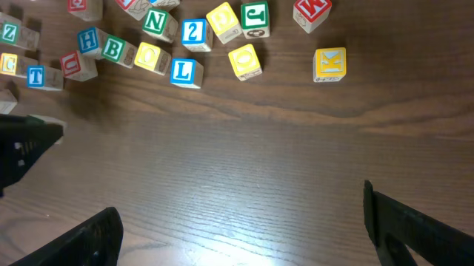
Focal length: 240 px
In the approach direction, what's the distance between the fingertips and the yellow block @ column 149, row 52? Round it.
24 centimeters.
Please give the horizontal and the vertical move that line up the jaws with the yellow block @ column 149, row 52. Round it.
Left 11 centimeters; up 4 centimeters.
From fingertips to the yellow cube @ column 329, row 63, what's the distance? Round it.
21 centimeters.
